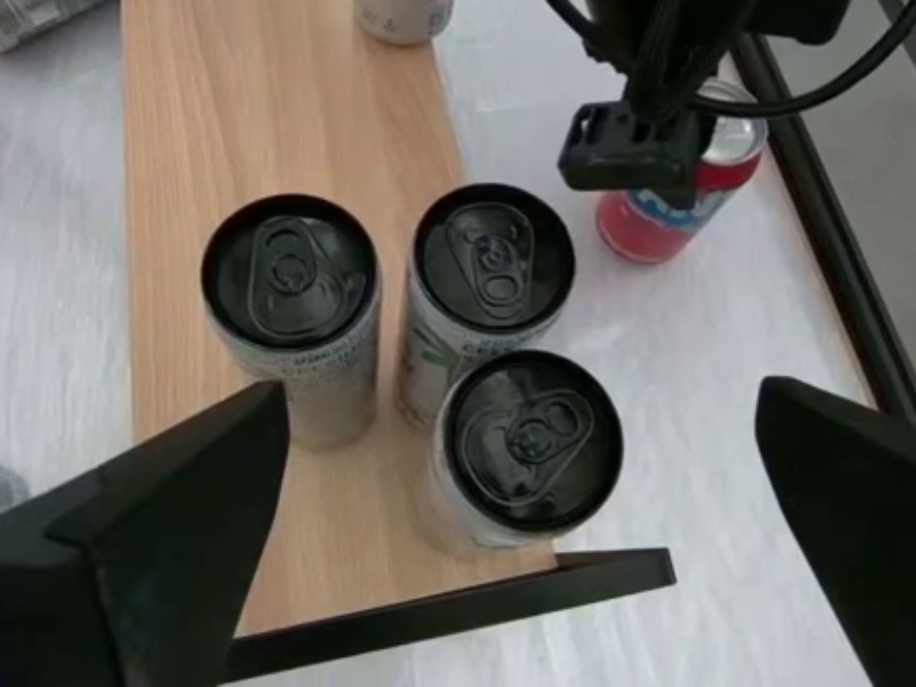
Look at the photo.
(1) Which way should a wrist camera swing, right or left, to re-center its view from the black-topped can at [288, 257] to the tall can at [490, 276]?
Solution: Right
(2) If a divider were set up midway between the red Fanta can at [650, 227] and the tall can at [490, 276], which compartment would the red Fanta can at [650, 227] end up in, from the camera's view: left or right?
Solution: Right
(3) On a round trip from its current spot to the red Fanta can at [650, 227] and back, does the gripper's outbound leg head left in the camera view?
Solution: No
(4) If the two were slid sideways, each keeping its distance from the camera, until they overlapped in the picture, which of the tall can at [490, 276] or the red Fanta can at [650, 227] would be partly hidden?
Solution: The red Fanta can
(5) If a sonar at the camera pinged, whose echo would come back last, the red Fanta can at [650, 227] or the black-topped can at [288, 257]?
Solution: The red Fanta can
